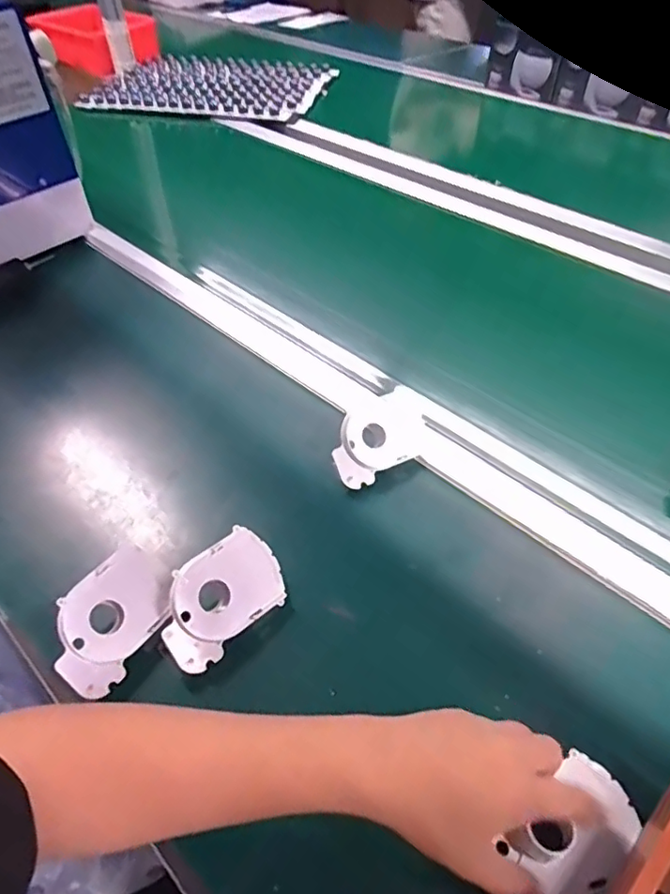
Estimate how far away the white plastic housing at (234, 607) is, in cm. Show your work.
Edge pixels: (163, 643), (275, 555)
Actual size: about 10.9 cm
Size in pixels = sqrt((275 - 163)^2 + (643 - 555)^2) = 142 px
Focal length: about 570 px
Depth = focal length * actual size / size in pixels = 570 * 10.9 / 142 = 43.8 cm
